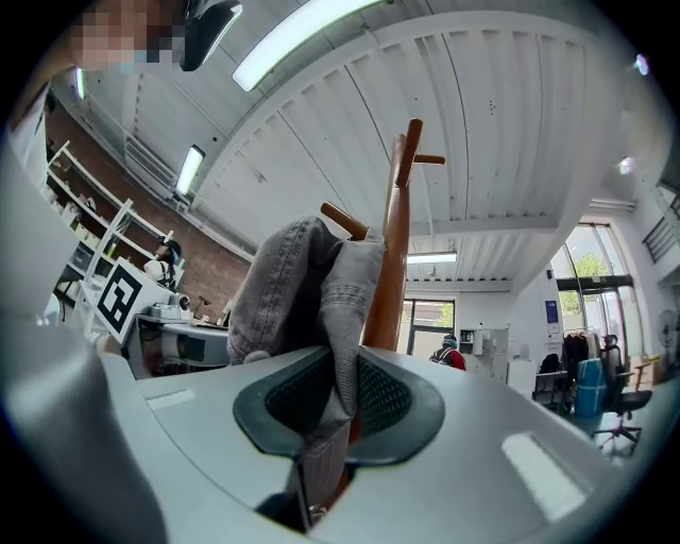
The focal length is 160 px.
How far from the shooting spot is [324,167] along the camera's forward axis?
5.329 feet

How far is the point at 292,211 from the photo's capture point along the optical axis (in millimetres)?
2447

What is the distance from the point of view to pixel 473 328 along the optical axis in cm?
244.2

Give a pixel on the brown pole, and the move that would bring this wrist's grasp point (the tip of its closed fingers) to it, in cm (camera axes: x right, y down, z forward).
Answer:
[393, 255], offset (6.0, -6.7, 5.0)

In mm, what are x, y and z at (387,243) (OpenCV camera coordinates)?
(48, -27, 164)

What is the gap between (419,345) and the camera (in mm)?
3390

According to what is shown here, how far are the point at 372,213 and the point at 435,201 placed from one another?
0.815 metres

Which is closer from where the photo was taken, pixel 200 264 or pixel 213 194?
pixel 213 194

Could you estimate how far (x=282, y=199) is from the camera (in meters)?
2.234

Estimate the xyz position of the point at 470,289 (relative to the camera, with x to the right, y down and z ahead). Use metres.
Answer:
(2.870, 0.444, 3.004)

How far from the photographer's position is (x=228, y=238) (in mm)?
3353

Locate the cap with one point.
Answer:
[303,287]

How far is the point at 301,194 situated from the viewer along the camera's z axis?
81.98 inches

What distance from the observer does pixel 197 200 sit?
2.286 metres

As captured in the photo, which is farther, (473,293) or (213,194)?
(473,293)

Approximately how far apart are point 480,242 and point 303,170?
2.695m

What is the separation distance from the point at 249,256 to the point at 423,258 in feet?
12.997

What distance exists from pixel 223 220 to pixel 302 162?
2682 millimetres

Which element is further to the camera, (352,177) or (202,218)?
(202,218)
